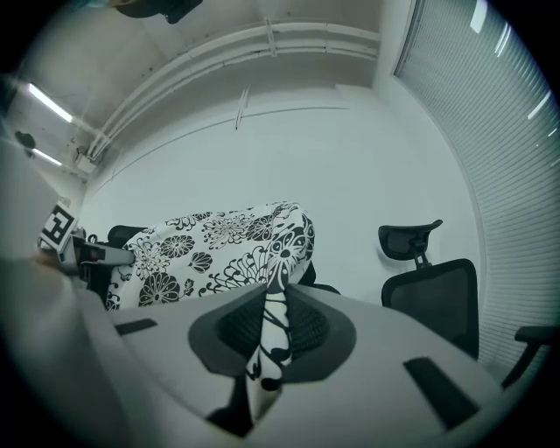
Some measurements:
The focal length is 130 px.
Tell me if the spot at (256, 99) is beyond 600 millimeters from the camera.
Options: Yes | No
No

